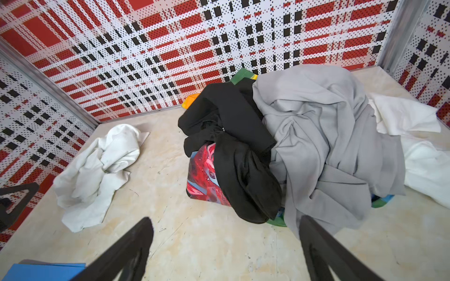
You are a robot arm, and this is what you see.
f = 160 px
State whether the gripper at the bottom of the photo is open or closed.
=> The gripper is open, with its two fingers spread apart.
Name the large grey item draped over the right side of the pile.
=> A grey cloth or garment
At what distance from the camera does the black garment at (231, 136) appear?
=> ~29.0 cm.
How far must I push the gripper forward so the fingertips line up with the grey garment at (316, 136)?
=> ~16.3 cm.
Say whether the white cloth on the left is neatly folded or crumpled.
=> The white cloth on the left is crumpled.
